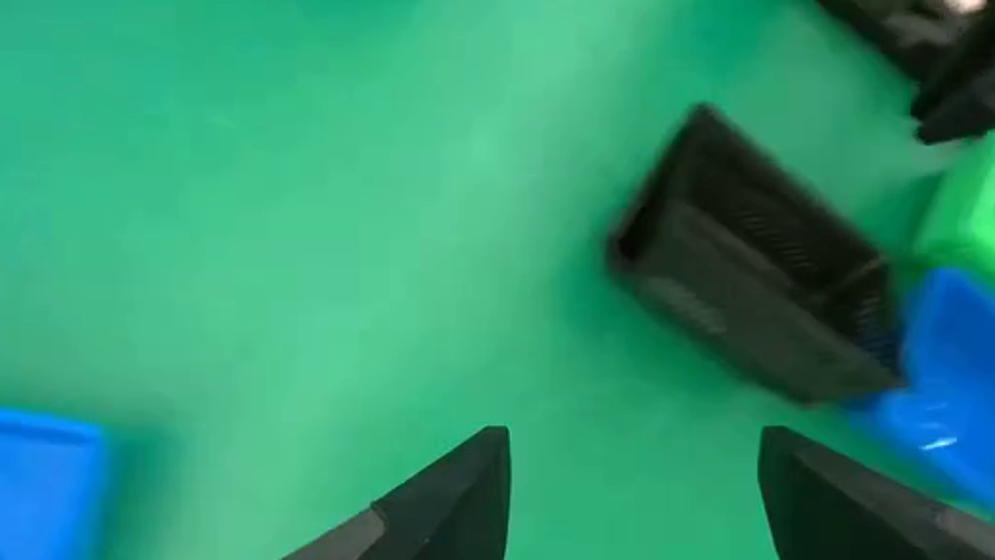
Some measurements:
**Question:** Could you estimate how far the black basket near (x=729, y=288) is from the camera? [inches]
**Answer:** 12.3 in

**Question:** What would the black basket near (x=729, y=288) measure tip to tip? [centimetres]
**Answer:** 17.0 cm

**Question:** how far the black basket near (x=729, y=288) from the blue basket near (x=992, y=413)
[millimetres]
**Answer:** 276 mm

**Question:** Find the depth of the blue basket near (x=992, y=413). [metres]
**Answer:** 0.450 m

